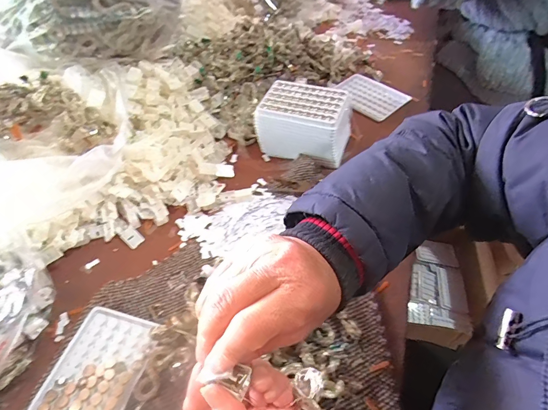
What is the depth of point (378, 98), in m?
0.638
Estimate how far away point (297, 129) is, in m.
0.506
